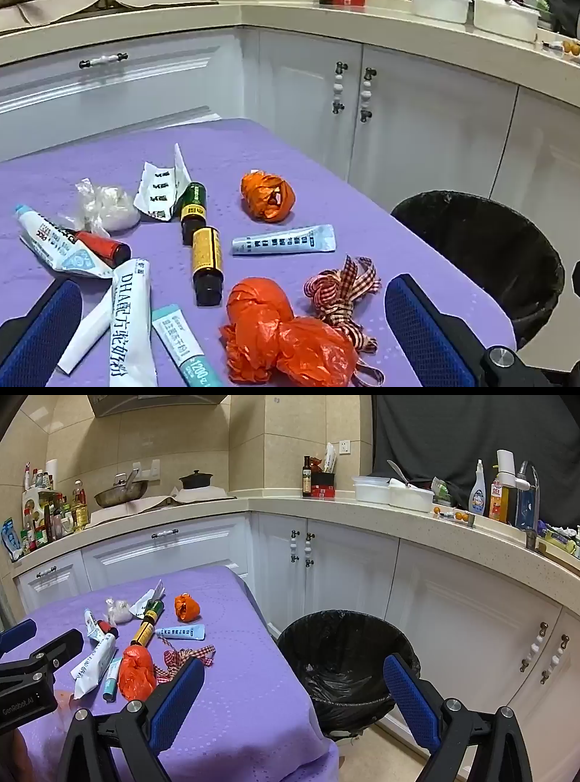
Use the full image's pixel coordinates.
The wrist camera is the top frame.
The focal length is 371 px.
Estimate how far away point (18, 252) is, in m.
0.308
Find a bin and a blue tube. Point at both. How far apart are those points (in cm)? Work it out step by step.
Bin: pixel (481, 251), depth: about 50.6 cm
Blue tube: pixel (284, 241), depth: about 30.6 cm
Difference in the image plane: about 37.3 cm
Depth difference = 50.6 - 30.6 = 20.0 cm
Total distance = sqrt(difference in the image plane^2 + depth difference^2) = sqrt(37.3^2 + 20.0^2) = 42.3 cm
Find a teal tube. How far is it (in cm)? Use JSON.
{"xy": [188, 356], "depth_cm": 21.0}
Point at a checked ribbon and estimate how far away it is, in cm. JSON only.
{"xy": [337, 293], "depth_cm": 24.0}
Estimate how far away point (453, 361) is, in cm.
6.8
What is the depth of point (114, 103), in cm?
85.8
